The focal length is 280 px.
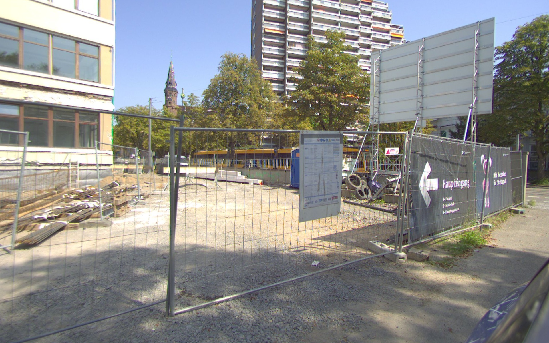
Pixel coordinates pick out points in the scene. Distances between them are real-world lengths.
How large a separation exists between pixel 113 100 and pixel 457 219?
20.9 meters

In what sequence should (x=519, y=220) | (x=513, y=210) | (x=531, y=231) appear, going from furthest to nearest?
(x=513, y=210) > (x=519, y=220) > (x=531, y=231)

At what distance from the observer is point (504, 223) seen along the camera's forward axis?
723cm

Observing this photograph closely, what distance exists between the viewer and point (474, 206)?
632 cm

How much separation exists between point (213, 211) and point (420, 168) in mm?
5911

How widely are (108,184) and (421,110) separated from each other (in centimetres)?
1515

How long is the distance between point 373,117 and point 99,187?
13658 mm

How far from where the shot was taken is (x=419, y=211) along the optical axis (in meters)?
4.87

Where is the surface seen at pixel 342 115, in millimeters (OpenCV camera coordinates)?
(5575, -3899, 21977)

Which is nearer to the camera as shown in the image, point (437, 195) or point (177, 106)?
point (437, 195)

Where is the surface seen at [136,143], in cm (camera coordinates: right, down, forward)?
(-2638, -473, 5561)

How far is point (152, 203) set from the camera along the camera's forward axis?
10159mm

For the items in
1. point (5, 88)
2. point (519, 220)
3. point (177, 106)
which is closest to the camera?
point (519, 220)

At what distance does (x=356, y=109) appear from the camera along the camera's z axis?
20.2 meters

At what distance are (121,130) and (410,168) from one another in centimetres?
5649

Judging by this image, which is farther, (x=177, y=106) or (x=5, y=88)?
(x=177, y=106)

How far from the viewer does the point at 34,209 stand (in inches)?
323

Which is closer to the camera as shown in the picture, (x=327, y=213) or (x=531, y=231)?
(x=531, y=231)

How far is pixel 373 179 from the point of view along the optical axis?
13044mm

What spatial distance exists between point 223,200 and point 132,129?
46925mm

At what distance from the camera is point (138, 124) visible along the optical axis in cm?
5367

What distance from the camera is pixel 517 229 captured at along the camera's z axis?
6551 mm

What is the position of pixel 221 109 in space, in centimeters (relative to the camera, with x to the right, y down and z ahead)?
(-533, -621, 3089)
